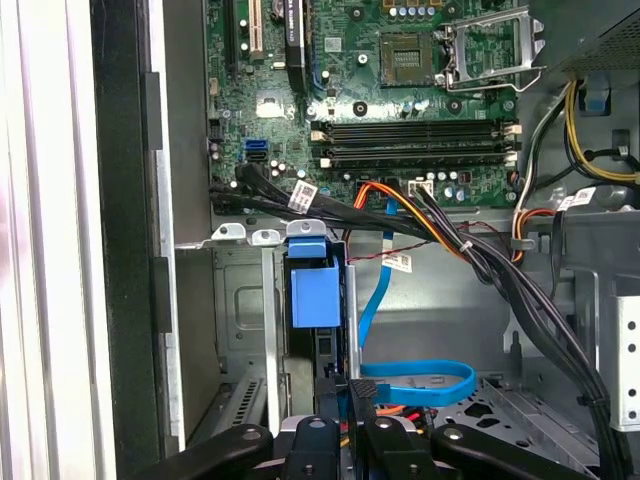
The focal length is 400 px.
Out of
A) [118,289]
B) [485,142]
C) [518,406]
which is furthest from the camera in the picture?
[485,142]

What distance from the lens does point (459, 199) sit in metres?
0.311

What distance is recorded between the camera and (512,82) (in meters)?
0.310

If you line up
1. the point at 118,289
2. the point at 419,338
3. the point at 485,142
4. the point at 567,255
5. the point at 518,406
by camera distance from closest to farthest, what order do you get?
1. the point at 118,289
2. the point at 567,255
3. the point at 518,406
4. the point at 485,142
5. the point at 419,338

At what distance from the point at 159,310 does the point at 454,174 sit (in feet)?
0.780

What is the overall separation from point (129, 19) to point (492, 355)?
1.130 feet

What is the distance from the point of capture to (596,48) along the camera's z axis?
0.250m

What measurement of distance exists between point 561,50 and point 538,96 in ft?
0.192

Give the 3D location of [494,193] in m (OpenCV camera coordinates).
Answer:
(0.142, -0.042, 0.319)

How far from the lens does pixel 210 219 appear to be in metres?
0.320

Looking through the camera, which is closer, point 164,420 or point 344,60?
point 164,420

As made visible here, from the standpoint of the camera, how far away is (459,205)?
1.046 feet

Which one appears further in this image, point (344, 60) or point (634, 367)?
point (344, 60)

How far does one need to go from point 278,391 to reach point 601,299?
0.195m

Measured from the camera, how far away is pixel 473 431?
0.110m

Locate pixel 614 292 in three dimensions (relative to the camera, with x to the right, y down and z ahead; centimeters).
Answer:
(16.6, 2.6, 22.0)

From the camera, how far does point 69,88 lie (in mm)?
166

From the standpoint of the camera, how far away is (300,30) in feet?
0.803

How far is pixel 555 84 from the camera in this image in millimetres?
312

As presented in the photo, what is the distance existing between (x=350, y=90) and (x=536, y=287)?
199mm

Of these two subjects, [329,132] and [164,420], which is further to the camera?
[329,132]

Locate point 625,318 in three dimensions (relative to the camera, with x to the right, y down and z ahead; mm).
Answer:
(137, 32, 174)

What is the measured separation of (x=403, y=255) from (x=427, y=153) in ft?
0.284
